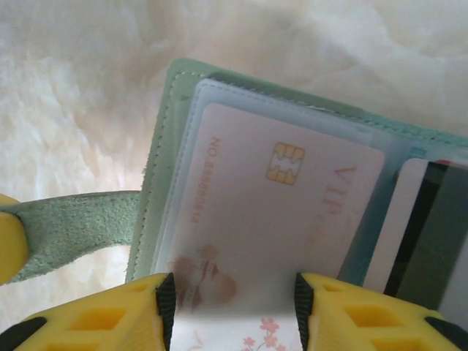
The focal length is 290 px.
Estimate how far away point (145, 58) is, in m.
0.156
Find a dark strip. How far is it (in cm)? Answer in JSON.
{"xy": [436, 171], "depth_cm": 7.1}
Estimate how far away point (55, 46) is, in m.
0.211
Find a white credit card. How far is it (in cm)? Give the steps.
Location: (270, 206)
Endpoints: (175, 219), (340, 268)
Size in the image = √((340 − 175)² + (268 − 219)²) = 172 px
Real size ≈ 5.2 cm
Distance = focal length × real size ÷ size in the image = 290 × 5.2 ÷ 172 = 8.8 cm
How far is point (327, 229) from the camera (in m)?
0.085
